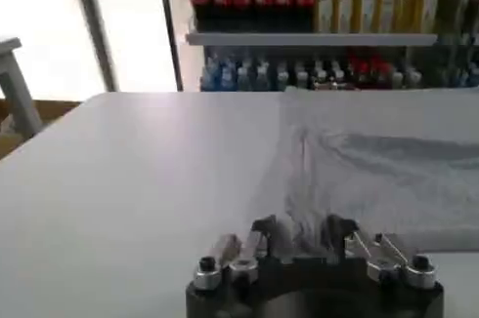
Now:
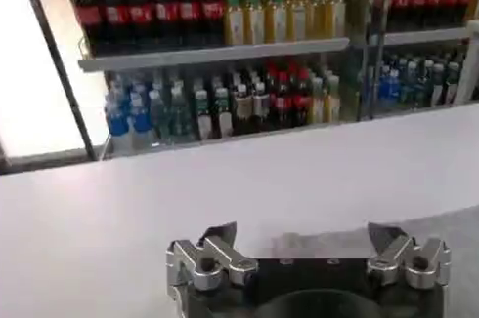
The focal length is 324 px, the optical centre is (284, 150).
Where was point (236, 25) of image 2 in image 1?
[324, 14]
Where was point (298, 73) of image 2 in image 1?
[379, 66]
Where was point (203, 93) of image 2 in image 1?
[285, 75]
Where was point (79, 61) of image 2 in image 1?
[186, 35]
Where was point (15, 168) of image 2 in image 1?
hidden
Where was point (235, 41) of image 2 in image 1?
[321, 29]
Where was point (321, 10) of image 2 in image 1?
[411, 4]
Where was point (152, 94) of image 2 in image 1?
[240, 70]
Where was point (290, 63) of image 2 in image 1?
[372, 56]
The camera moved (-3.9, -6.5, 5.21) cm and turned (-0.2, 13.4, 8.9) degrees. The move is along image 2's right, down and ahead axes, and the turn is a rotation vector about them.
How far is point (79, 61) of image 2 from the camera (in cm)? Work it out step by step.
In image 1: (186, 35)
Lens distortion: small
With the camera's turn undone = (186, 35) rotated by (0.2, -13.4, -8.9) degrees = (76, 45)
Shift in y = 45 − 61 = -16 px
Pixels from centre = 45 − 150 = -105 px
Depth = (focal length × move down − pixels from centre × move ahead) / shift = (324 × (-6.5) − (-105) × 5.21) / (-16) = (-2106 − (-547.05)) / (-16) = -1558.95 / (-16) = 97.4 cm
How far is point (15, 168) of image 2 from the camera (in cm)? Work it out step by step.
In image 1: hidden, so can't triangulate
Depth ≈ 168.9 cm
